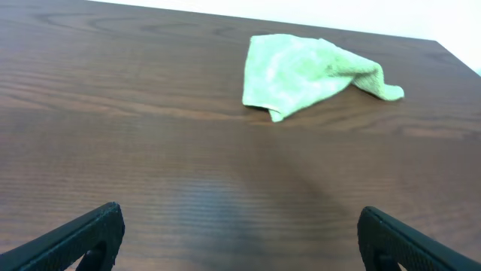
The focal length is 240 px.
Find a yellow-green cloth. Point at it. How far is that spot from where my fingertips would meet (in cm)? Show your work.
Where the fingertips would meet: at (237, 224), depth ~ 9.5 cm
Yellow-green cloth: at (308, 71), depth ~ 34.2 cm
Forward = object depth - fingertip depth = 34.2 - 9.5 = 24.7 cm
Right of the fingertips ~ 9.9 cm
Down from the fingertips ~ -12.3 cm
Distance = sqrt(forward**2 + right**2 + down**2) = sqrt(24.7**2 + 9.9**2 + (-12.3)**2) = 29.3 cm
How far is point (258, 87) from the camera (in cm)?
32.2
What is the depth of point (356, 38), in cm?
55.3
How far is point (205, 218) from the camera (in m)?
0.229
